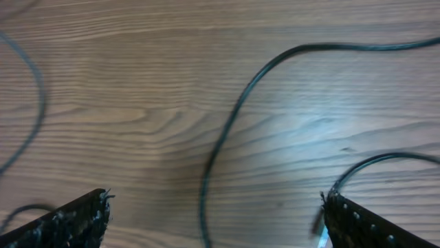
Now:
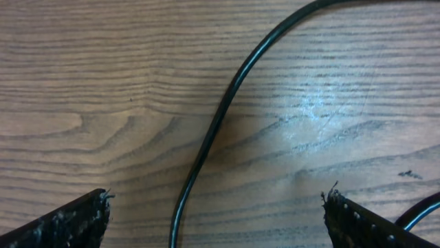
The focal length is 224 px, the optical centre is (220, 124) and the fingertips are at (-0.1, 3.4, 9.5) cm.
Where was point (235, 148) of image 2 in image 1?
[244, 132]
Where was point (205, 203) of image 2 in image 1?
[224, 167]
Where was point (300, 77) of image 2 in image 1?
[285, 90]
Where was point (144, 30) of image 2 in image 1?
[190, 59]
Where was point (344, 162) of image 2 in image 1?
[310, 142]
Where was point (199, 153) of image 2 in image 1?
[220, 136]
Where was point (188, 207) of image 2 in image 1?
[213, 169]
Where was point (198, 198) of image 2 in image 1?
[219, 163]
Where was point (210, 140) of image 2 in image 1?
[228, 127]
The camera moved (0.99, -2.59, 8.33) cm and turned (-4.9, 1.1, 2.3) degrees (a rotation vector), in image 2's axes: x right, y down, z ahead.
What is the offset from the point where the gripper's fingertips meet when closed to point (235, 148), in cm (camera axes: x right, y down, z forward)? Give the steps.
In image 1: (244, 132)
Lens distortion: small
With the camera's turn undone = (244, 132) rotated by (4.9, -1.1, -2.3) degrees = (240, 112)
Parallax in y = 112 − 148 = -36 px
Pixels from centre = 112 − 124 = -12 px
Depth = (focal length × move down − pixels from centre × move ahead) / parallax = (224 × (-2.59) − (-12) × 8.33) / (-36) = (-580.16 − (-99.96)) / (-36) = -480.2 / (-36) = 13.3 cm
Right of the camera = (x − centre x) × depth / focal length = (235 − 220) × 13.3 / 224 = 0.9 cm
Down from the camera = (y − centre y) × depth / focal length = (148 − 124) × 13.3 / 224 = 1.4 cm
Offset = (right, down, depth) − fingertips = (0.9, 1.4, 13.3) − (-0.1, 3.4, 9.5) = (1.0, -2.0, 3.8) cm
Would the fingertips close on that exact spot? no
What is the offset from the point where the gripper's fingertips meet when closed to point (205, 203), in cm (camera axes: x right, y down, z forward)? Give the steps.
In image 1: (224, 167)
Lens distortion: small
With the camera's turn undone = (224, 167) rotated by (4.9, -1.1, -2.3) degrees = (221, 147)
Parallax in y = 147 − 203 = -56 px
Pixels from centre = 147 − 124 = 23 px
Depth = (focal length × move down − pixels from centre × move ahead) / parallax = (224 × (-2.59) − 23 × 8.33) / (-56) = (-580.16 − 191.59) / (-56) = -771.75 / (-56) = 13.8 cm
Right of the camera = (x − centre x) × depth / focal length = (205 − 220) × 13.8 / 224 = -0.9 cm
Down from the camera = (y − centre y) × depth / focal length = (203 − 124) × 13.8 / 224 = 4.9 cm
Offset = (right, down, depth) − fingertips = (-0.9, 4.9, 13.8) − (-0.1, 3.4, 9.5) = (-0.8, 1.5, 4.3) cm
Would the fingertips close on that exact spot? no
